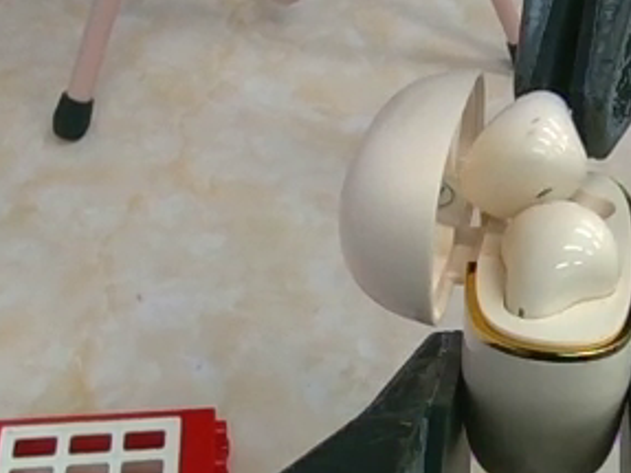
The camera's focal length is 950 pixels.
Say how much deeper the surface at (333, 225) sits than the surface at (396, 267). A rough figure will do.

about 0.45 m

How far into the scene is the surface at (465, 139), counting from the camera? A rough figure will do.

about 0.13 m

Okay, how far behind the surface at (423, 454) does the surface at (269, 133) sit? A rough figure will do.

about 0.51 m

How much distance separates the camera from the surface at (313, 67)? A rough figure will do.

about 0.66 m

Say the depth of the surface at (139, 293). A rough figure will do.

about 0.53 m

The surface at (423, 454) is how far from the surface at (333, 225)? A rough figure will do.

about 0.46 m

